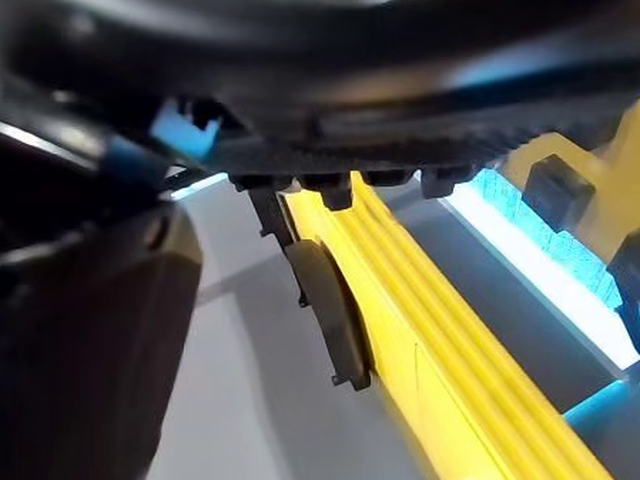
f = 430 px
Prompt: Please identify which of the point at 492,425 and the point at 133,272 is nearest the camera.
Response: The point at 133,272.

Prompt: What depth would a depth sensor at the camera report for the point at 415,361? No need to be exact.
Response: 266mm.

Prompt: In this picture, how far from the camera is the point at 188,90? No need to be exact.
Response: 55mm.

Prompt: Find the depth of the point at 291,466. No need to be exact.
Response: 638mm.

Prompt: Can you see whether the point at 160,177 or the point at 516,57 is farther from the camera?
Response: The point at 160,177.

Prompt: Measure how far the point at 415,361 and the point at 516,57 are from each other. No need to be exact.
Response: 240mm.

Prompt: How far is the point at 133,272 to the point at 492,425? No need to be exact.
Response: 218mm.

